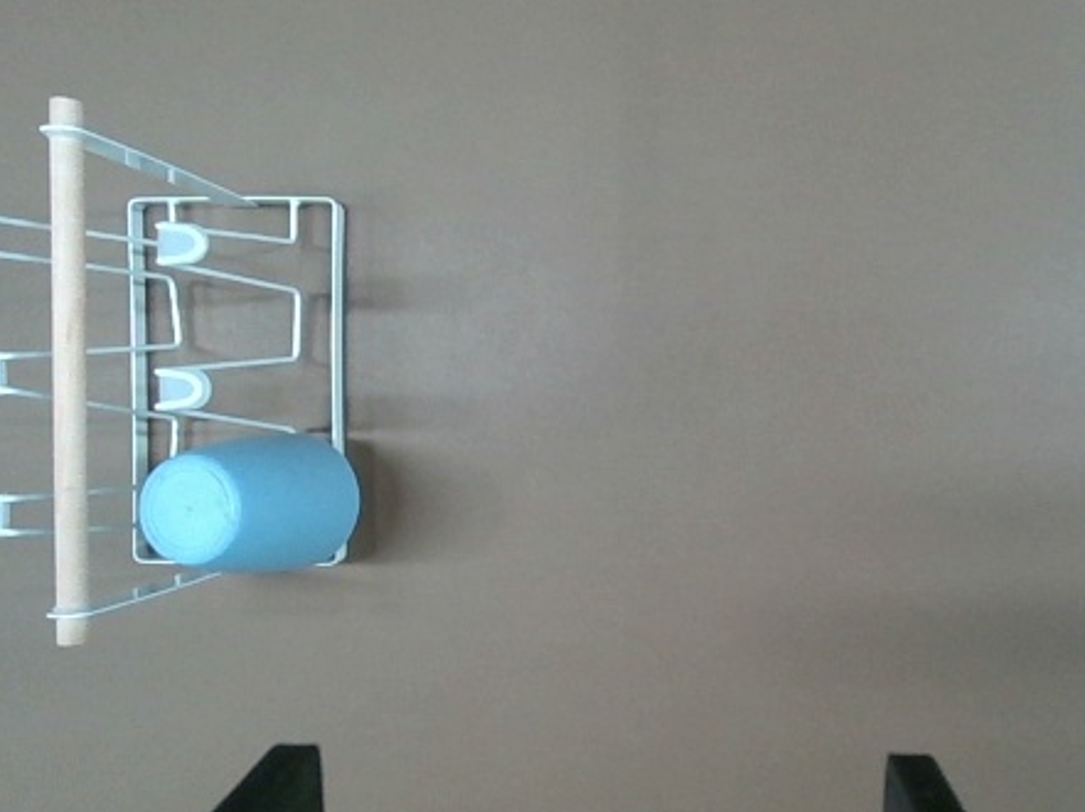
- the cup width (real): 0.067 meters
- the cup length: 0.117 meters
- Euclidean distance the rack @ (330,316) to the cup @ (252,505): 0.178 meters
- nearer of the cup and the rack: the cup
